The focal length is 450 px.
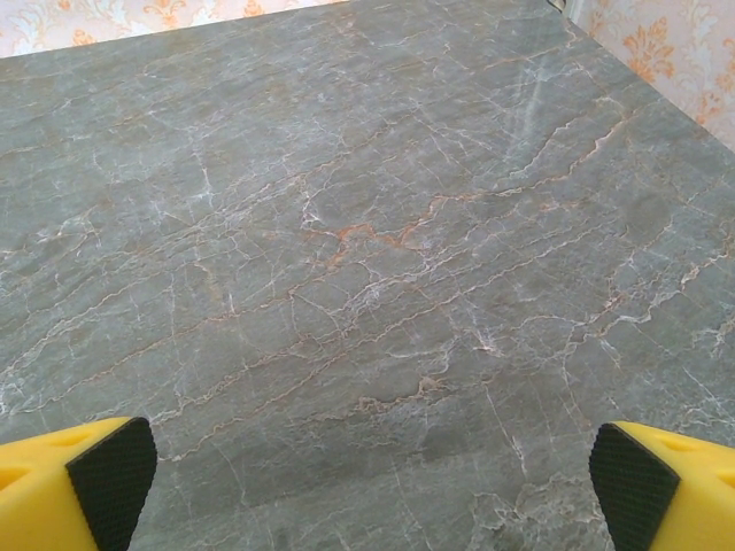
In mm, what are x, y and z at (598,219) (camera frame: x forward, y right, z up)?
(210, 106, 24)

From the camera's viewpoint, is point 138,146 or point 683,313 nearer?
point 683,313

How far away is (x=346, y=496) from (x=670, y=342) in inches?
5.22

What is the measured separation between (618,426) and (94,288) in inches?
8.19

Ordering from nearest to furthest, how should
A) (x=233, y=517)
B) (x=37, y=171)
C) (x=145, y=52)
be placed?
(x=233, y=517), (x=37, y=171), (x=145, y=52)

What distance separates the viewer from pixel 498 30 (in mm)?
330

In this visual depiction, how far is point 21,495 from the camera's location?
0.062 meters

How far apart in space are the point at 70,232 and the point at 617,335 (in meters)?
0.255

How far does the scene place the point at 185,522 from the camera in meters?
0.140

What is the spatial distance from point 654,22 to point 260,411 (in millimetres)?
394

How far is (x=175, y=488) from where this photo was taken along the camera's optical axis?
147mm

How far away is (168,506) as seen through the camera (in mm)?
143

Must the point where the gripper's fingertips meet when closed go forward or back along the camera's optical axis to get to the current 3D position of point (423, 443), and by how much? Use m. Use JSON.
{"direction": "forward", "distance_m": 0.058}

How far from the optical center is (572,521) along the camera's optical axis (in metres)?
0.135

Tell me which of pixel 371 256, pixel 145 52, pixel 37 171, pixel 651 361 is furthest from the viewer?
pixel 145 52

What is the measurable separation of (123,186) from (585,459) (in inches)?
9.89

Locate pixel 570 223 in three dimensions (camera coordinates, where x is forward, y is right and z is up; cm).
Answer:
(20.9, 9.3, 2.3)

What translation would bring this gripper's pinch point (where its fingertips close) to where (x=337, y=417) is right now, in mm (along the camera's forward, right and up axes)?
(66, -13, -16)

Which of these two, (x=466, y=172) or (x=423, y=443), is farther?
(x=466, y=172)

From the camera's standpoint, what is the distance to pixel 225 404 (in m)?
0.164

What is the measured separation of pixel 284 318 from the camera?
0.185 meters

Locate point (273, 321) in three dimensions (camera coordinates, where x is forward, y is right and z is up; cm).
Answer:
(18.4, -4.0, -2.1)

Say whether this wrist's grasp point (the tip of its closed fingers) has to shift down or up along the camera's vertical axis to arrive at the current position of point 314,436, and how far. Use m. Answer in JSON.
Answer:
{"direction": "down", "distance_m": 0.022}

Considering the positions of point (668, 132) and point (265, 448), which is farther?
point (668, 132)

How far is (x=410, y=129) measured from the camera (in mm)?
260

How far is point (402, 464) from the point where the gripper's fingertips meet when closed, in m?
0.062

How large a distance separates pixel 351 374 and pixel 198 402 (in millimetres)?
58
